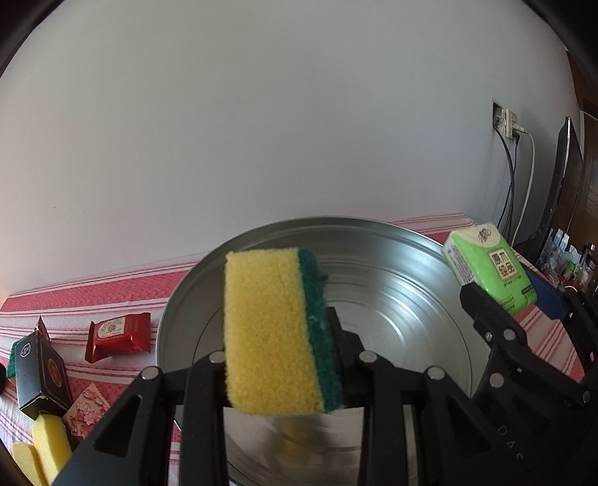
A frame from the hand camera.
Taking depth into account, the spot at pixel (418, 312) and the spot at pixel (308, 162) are 23.1 cm apart.
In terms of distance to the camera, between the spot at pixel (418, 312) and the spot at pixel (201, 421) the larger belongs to the spot at pixel (418, 312).
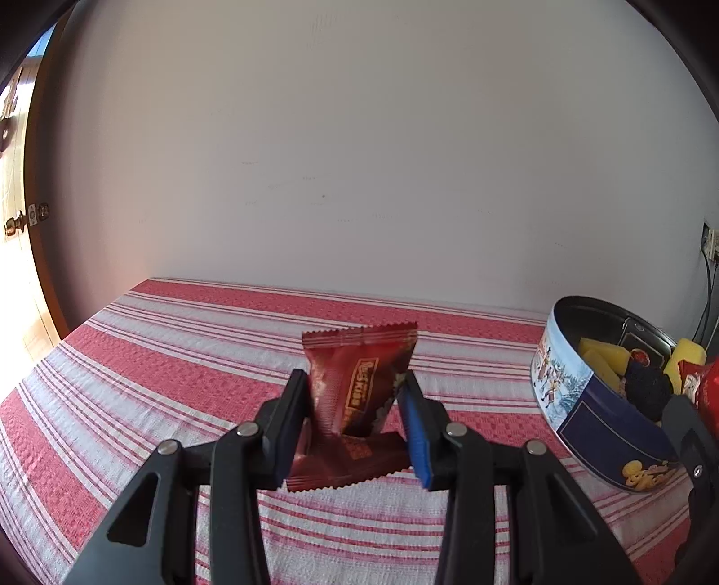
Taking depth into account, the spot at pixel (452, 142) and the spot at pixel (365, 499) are 35.6 cm apart.
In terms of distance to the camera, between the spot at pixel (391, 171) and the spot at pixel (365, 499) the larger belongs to the spot at pixel (391, 171).
